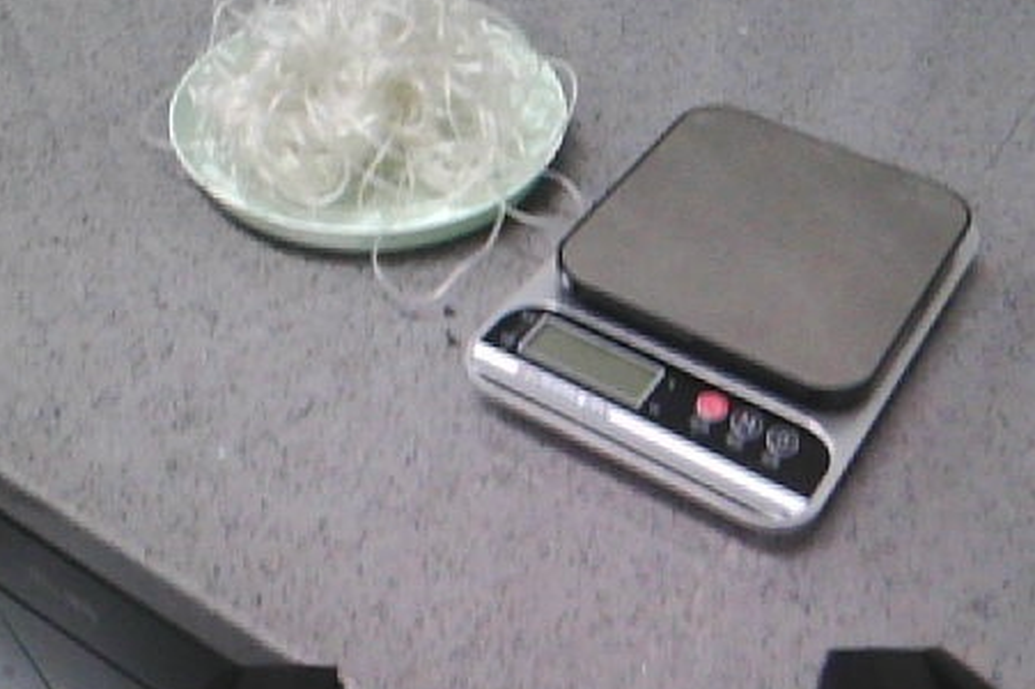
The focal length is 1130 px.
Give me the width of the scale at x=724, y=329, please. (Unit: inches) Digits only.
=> 5.5
